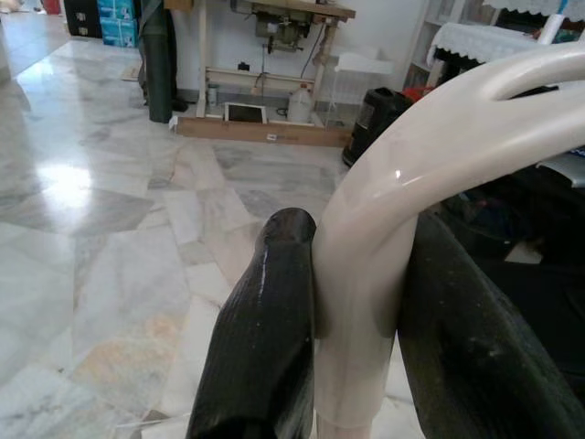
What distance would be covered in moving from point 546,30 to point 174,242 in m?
1.452

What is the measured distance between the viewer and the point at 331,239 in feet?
0.222

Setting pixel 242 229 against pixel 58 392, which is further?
pixel 242 229

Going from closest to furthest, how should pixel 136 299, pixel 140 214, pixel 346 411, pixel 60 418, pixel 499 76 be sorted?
pixel 499 76
pixel 346 411
pixel 60 418
pixel 136 299
pixel 140 214

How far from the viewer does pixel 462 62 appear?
4.989 ft

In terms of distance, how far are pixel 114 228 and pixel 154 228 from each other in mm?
125

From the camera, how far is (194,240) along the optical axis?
122.8 centimetres

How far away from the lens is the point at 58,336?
86.8 centimetres

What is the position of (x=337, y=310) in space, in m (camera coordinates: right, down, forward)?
(0.009, 0.020, 0.075)

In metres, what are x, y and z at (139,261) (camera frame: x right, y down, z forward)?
(-0.465, 0.145, 1.105)

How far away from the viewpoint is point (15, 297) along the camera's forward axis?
93.2 centimetres

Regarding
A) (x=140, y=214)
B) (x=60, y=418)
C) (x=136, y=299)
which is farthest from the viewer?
(x=140, y=214)

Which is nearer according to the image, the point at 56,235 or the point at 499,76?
the point at 499,76

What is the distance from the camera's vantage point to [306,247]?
0.251ft

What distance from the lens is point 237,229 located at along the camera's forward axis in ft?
4.305

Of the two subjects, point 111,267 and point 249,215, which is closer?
point 111,267

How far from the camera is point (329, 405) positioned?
3.87 inches

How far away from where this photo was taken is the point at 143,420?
2.454 ft

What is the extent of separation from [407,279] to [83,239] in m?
1.268

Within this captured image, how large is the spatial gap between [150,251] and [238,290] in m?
1.172

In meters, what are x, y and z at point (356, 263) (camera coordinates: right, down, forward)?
(0.011, 0.009, 0.067)

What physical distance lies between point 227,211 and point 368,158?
135.1 centimetres

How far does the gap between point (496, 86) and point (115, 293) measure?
1.090 metres
